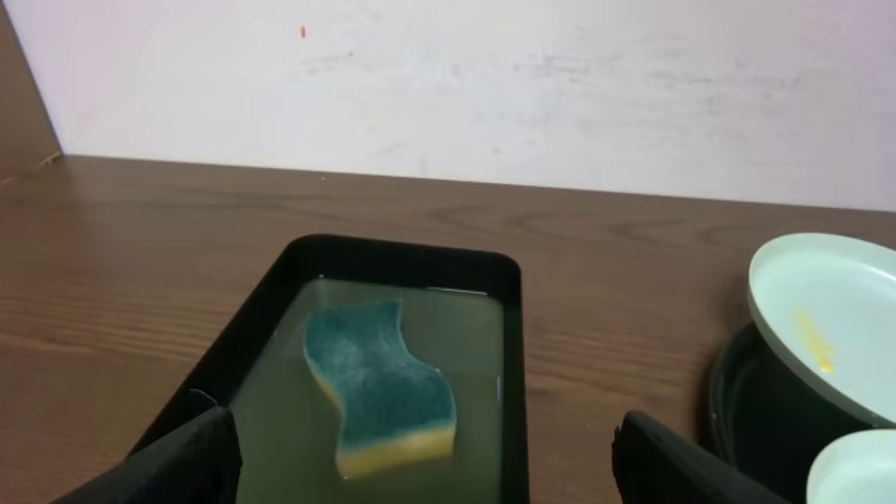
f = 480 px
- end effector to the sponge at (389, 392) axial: 14.2 centimetres
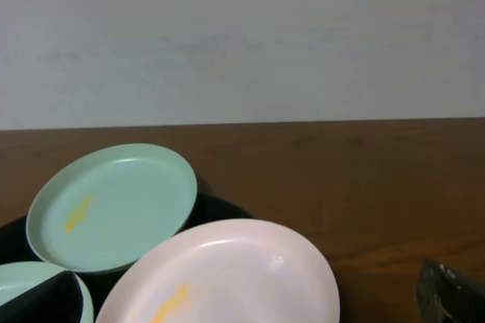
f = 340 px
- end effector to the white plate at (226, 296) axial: 13.5 centimetres
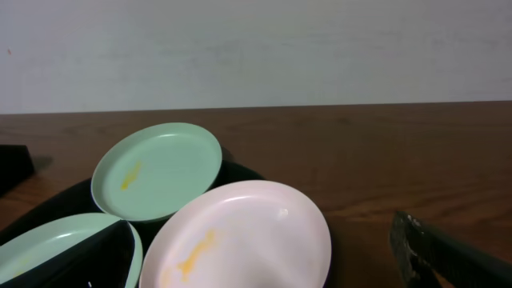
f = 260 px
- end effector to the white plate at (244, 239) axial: 13.5 centimetres
